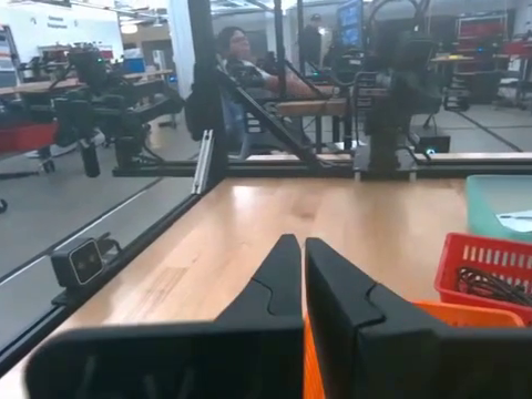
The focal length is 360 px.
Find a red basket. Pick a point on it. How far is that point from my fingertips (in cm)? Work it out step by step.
Where the fingertips would meet: at (313, 261), depth ~ 10.9 cm
Red basket: at (27, 137), depth ~ 324.2 cm
Ahead = object depth - fingertip depth = 324.2 - 10.9 = 313.3 cm
Right of the fingertips ~ -230.2 cm
Down from the fingertips ~ -59.1 cm
Total distance = sqrt(ahead**2 + right**2 + down**2) = sqrt(313.3**2 + (-230.2)**2 + (-59.1)**2) = 393.2 cm
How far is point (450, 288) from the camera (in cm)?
34.2
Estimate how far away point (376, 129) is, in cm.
71.5
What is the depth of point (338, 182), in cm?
72.8
